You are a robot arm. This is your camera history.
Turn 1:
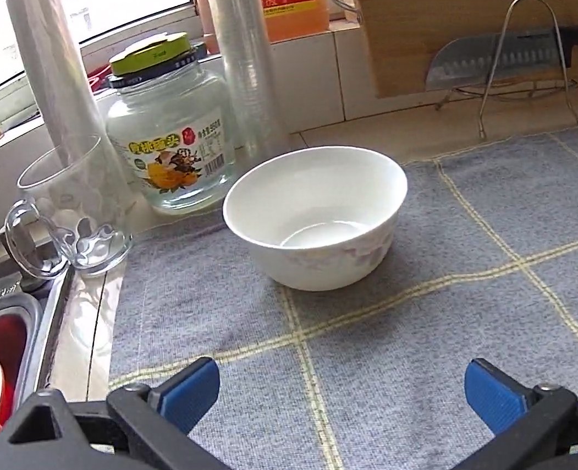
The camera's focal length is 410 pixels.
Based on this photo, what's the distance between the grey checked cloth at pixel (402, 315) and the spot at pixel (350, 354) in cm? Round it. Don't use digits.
four centimetres
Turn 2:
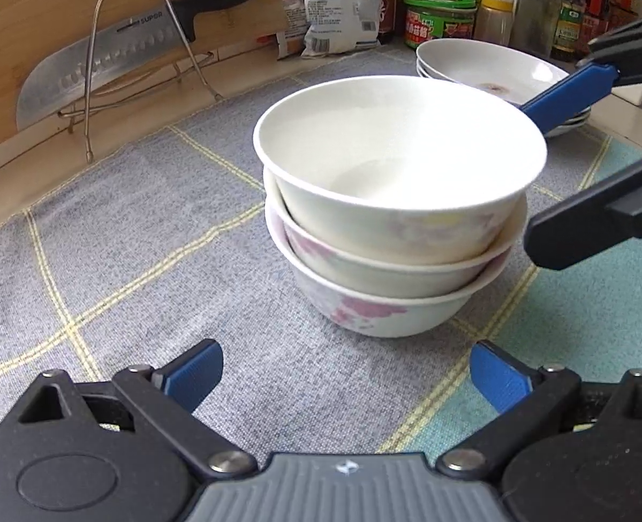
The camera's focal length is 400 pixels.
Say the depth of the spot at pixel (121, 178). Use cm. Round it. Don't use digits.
twenty-eight centimetres
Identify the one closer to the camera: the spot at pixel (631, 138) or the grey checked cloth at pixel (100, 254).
the grey checked cloth at pixel (100, 254)
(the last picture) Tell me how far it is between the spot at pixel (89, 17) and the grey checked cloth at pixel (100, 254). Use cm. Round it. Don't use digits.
twenty-two centimetres
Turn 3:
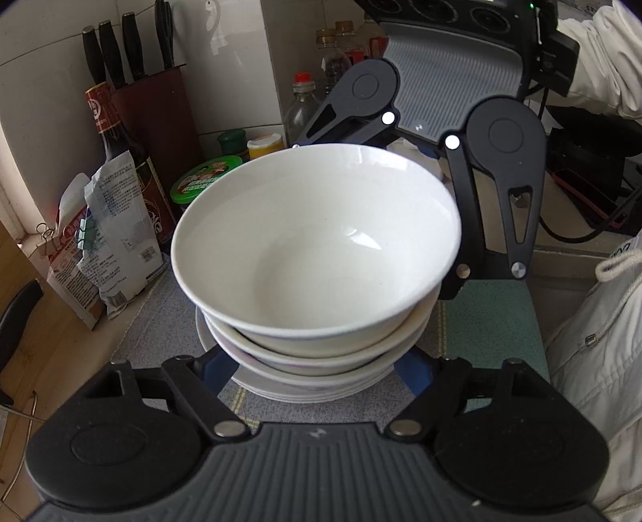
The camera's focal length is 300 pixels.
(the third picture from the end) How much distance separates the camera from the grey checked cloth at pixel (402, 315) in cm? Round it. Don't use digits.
twenty-two centimetres
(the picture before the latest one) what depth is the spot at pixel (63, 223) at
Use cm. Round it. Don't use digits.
twenty-five centimetres
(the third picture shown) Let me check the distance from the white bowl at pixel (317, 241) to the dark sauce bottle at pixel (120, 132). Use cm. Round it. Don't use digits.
thirty centimetres
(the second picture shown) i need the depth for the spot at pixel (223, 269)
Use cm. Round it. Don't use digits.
twenty-two centimetres
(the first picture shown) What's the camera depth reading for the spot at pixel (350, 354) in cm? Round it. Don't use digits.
twenty-one centimetres
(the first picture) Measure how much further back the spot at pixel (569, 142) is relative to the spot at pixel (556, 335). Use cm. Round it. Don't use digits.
sixteen centimetres
